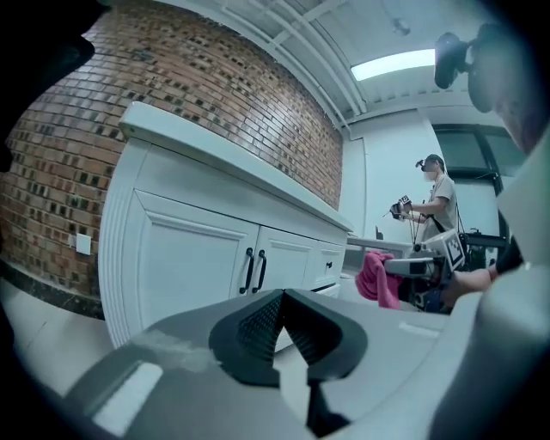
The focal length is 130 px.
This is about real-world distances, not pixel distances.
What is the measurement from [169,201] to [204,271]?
0.163m

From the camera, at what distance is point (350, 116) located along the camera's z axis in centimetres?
169.1

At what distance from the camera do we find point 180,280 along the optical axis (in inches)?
8.58

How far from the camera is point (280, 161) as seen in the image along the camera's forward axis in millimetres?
1006

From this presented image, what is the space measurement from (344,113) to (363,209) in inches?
68.70

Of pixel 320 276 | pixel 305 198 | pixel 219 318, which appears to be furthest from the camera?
pixel 320 276

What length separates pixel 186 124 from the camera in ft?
0.561

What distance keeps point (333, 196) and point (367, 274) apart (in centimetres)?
161.7

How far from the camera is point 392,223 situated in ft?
3.995

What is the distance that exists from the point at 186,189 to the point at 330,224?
1.908ft

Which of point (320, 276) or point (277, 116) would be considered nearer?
point (320, 276)

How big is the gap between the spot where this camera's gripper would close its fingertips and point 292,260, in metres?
0.338

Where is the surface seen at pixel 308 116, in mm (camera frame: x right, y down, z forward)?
(363, -1211, 1233)

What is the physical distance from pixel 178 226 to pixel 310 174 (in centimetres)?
128.5

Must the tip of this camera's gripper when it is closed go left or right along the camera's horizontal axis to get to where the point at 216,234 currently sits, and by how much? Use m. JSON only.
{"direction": "left", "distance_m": 0.142}

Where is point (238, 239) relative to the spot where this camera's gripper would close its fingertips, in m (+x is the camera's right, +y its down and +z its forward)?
(-0.103, -0.009, 0.196)

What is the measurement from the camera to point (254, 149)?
84.4cm

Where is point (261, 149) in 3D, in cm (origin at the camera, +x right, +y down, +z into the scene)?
(-11.6, -53.4, 88.1)

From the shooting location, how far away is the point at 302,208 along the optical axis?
0.451 m

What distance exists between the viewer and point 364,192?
1512 millimetres

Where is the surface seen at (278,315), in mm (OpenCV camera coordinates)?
(1, 78, 92)

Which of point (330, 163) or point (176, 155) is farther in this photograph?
point (330, 163)

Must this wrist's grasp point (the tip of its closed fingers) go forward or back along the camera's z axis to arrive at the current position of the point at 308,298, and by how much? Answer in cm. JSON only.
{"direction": "back", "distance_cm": 2.4}

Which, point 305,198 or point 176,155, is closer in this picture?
point 176,155

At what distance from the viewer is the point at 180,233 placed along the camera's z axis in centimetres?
22.1

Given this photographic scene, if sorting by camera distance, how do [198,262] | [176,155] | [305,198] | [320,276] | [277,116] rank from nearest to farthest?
[176,155], [198,262], [305,198], [320,276], [277,116]

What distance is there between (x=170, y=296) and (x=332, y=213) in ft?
1.925
